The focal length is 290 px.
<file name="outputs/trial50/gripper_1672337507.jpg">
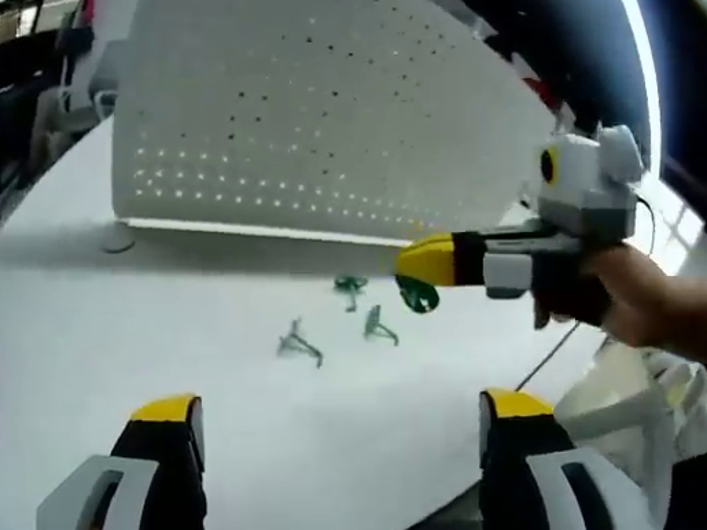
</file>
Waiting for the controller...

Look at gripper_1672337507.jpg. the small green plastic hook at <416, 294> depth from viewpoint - 200 mm.
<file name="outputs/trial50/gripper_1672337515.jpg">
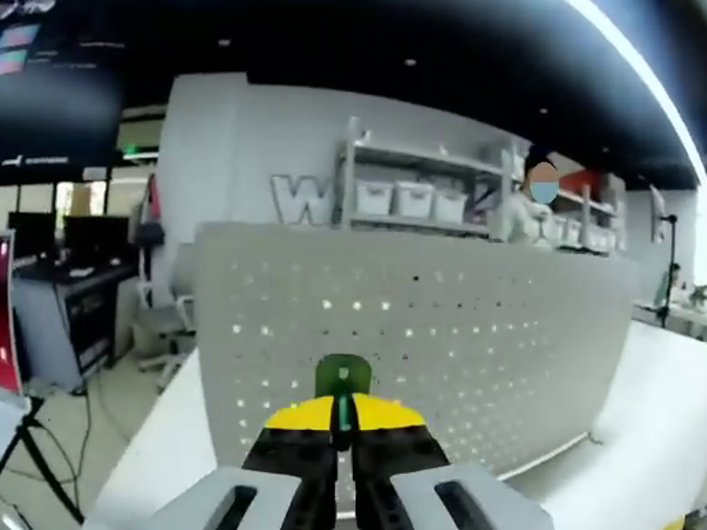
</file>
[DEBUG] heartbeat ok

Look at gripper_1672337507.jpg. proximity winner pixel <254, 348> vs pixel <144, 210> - Pixel <254, 348>.
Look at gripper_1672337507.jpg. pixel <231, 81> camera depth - 240 mm.
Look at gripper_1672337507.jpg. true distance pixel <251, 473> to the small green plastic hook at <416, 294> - 177 mm.
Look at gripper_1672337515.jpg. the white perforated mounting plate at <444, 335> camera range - 273 mm.
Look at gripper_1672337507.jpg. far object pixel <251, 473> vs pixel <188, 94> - Pixel <188, 94>.
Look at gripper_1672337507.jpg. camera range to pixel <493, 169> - 485 mm.
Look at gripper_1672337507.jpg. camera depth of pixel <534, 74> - 2876 mm.
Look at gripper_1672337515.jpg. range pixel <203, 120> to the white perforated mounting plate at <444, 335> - 2782 mm.
